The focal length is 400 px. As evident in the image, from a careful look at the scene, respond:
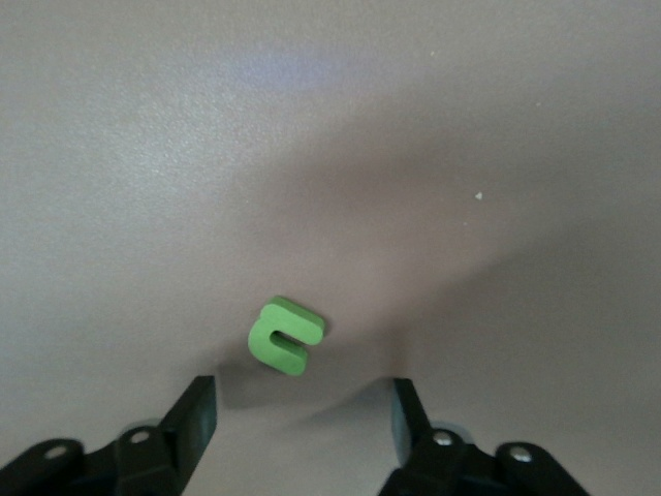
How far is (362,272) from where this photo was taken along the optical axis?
0.15m

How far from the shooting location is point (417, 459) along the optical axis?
101 mm

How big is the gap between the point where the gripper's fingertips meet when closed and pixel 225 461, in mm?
46

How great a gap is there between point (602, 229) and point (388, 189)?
0.08m

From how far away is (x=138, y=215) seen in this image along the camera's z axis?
0.14 meters

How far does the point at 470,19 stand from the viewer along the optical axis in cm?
12.6

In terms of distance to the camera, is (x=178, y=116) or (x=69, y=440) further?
(x=178, y=116)

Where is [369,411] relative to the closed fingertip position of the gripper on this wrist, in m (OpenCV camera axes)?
(0.025, 0.005, -0.004)

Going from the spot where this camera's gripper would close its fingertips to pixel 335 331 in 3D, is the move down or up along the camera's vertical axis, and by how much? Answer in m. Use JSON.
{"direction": "up", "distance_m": 0.029}

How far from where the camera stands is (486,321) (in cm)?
14.9

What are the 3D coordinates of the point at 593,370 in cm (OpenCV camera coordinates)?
(10.0, 4.7, 15.2)

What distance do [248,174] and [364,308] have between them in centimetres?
6.4

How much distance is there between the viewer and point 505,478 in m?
0.10

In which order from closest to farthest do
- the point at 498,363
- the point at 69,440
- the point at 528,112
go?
the point at 69,440
the point at 528,112
the point at 498,363

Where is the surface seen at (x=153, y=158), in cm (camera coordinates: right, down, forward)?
(-6.3, -3.2, 14.0)

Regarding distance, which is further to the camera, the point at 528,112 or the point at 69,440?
the point at 528,112

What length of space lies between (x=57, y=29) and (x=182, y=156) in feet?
0.18

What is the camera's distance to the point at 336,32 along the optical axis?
128 millimetres

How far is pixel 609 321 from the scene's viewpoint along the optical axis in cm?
14.8

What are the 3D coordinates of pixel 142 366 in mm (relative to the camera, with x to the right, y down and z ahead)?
(-77, 47, 159)

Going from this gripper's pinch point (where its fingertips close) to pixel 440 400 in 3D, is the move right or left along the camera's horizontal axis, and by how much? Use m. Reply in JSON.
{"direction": "right", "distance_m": 0.053}

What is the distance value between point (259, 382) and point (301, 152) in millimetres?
91

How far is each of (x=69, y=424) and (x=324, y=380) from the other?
11.1 cm

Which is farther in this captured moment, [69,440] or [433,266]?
[433,266]

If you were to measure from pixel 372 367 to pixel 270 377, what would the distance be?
1.60 inches

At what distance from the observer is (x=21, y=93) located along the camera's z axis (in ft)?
0.45

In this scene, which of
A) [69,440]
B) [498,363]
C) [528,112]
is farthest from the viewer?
[498,363]
